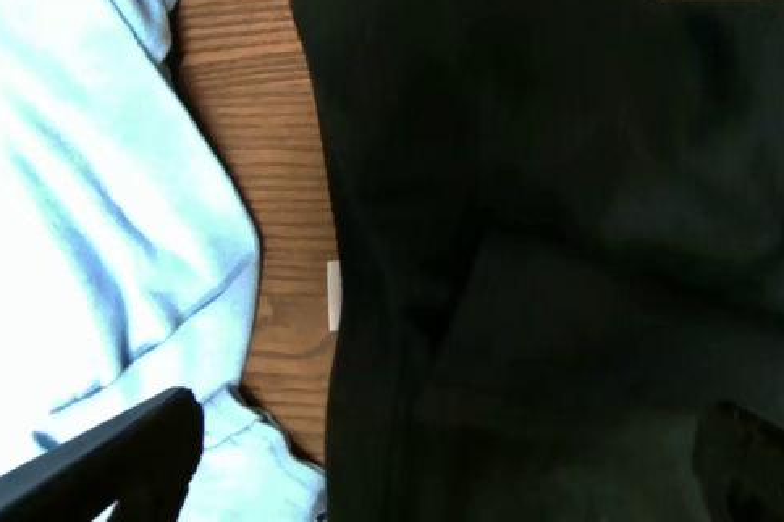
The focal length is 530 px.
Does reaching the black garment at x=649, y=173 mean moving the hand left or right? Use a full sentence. Measured against the claw, the black garment at x=649, y=173 lies right.
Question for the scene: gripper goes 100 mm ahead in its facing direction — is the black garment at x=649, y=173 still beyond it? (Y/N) N.
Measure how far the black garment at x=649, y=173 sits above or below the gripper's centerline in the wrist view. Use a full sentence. To line the gripper up with the black garment at x=649, y=173 in its own frame, it must move 17 mm up.
